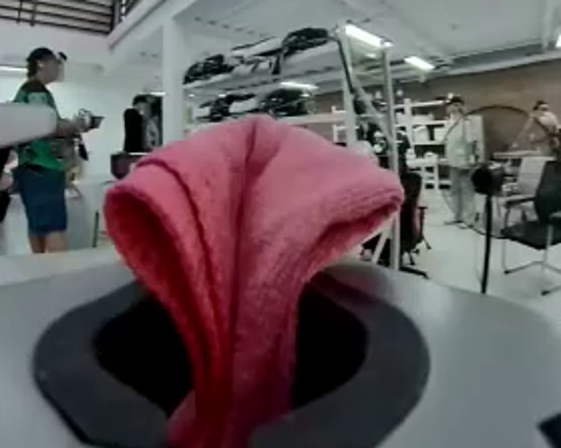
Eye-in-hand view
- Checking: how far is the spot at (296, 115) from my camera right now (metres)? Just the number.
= 2.02
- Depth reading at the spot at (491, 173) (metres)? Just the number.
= 1.63
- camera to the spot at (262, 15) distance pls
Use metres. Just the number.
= 3.18
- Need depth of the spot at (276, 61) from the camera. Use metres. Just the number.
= 1.82
